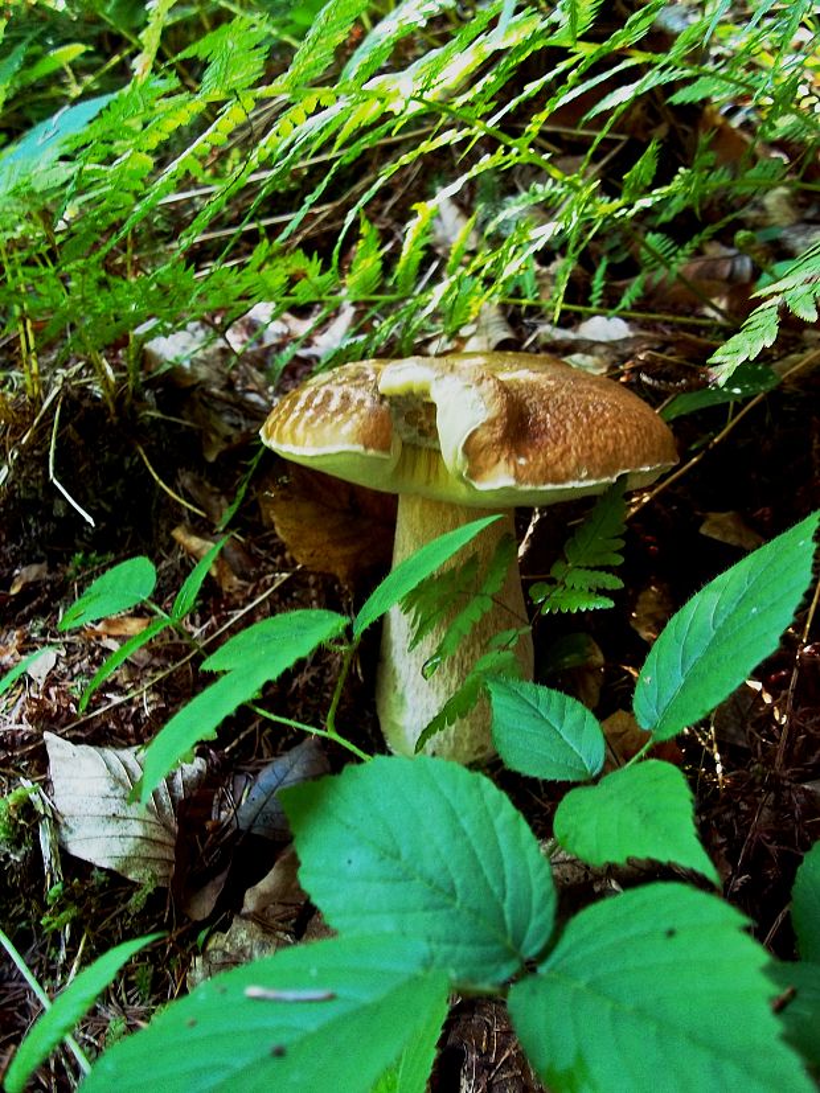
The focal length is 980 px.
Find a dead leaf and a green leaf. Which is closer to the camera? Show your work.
Dead leaf: pixel (113, 810), depth ≈ 28.5 cm
Green leaf: pixel (425, 862), depth ≈ 17.8 cm
Compare the depths: 17.8 < 28.5
Answer: green leaf
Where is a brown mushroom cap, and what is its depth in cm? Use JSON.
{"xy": [472, 428], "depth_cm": 25.4}
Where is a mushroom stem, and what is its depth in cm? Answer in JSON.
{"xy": [408, 664], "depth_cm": 32.5}
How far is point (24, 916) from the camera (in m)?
0.272
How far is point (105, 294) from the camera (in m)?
0.319
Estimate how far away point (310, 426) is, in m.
0.278
